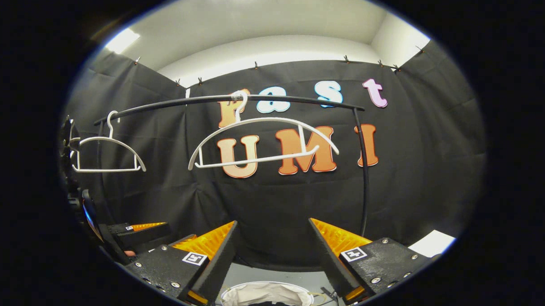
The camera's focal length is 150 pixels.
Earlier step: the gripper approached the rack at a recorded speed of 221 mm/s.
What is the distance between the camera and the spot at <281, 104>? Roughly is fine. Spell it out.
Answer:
One hundred two centimetres
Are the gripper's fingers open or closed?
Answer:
The gripper's fingers are open, with a clear gap between them.
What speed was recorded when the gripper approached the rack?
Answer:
221 mm/s
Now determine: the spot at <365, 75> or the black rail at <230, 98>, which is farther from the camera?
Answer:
The spot at <365, 75>
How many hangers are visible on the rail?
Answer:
Two hangers
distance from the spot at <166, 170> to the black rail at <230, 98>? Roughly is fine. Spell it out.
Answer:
Eighty-eight centimetres
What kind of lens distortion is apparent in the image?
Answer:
The image shows strong fisheye distortion with dark, rounded borders.
